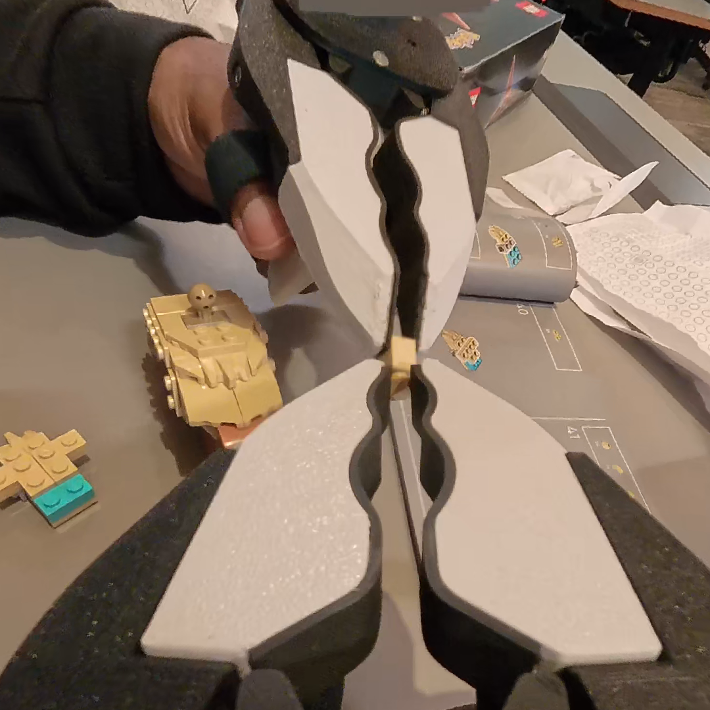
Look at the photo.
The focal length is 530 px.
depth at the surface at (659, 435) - 0.280 m
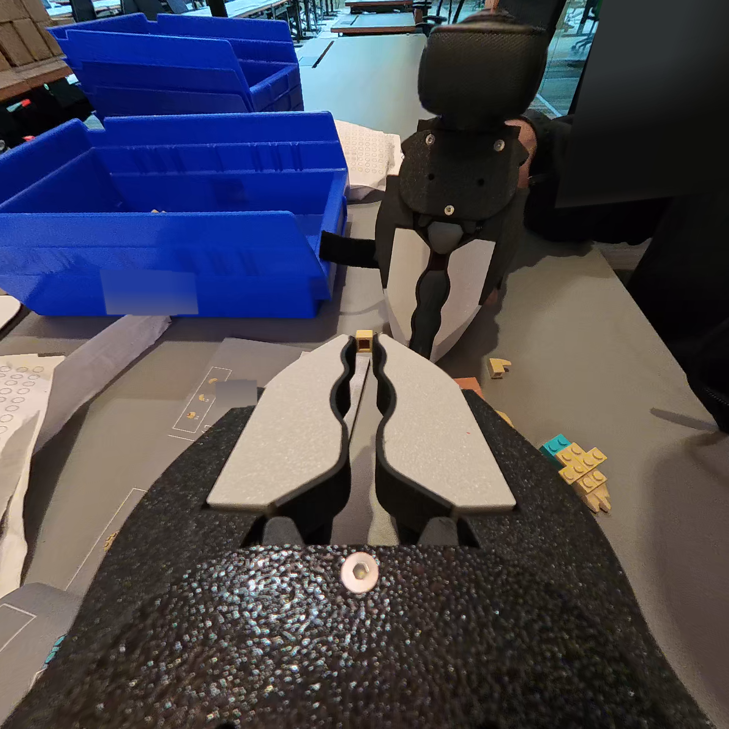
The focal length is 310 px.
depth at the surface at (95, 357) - 0.225 m
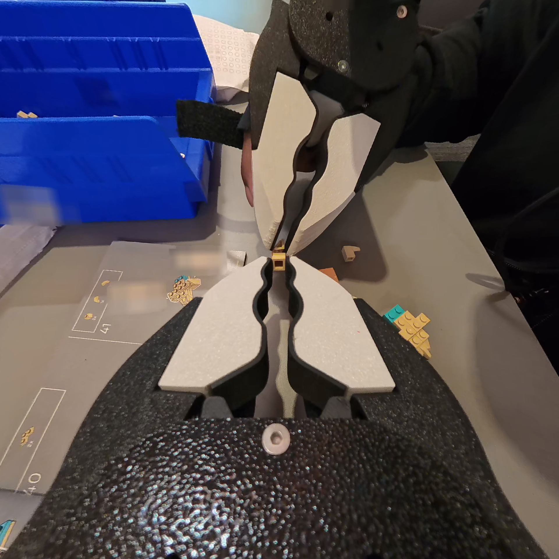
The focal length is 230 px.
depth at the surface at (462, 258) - 0.228 m
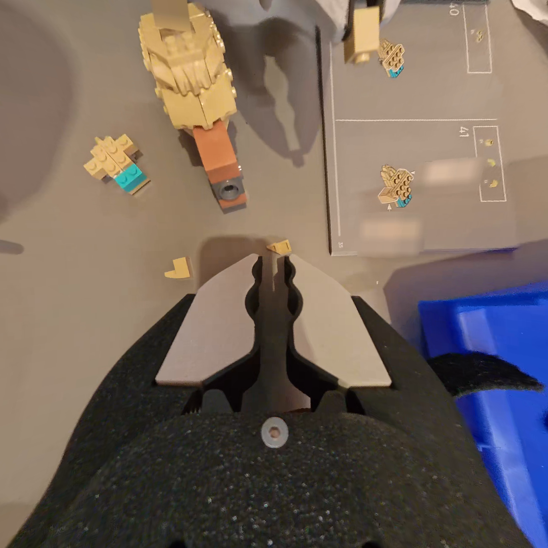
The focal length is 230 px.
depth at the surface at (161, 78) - 0.106 m
